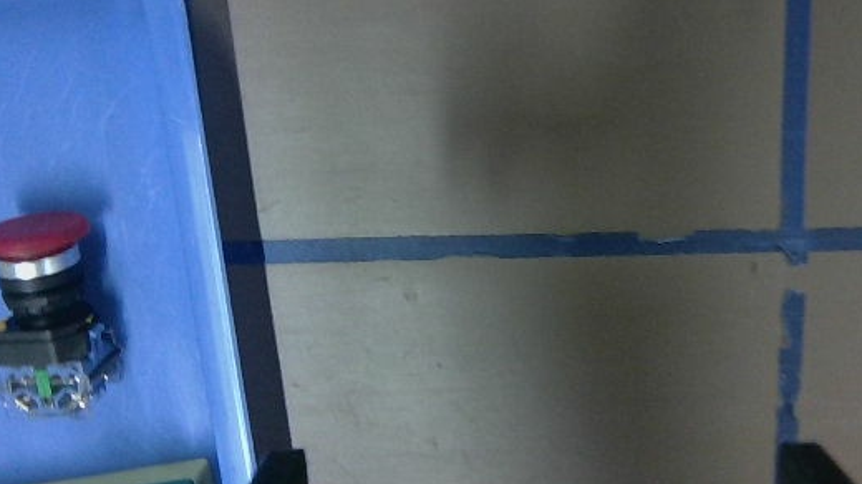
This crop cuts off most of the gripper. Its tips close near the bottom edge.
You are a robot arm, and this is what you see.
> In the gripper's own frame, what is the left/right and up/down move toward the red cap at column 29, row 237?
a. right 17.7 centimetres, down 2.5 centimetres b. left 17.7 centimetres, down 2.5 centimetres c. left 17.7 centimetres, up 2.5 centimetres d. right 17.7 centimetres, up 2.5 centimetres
c
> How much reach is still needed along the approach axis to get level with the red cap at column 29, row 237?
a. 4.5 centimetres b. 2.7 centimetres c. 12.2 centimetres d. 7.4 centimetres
c
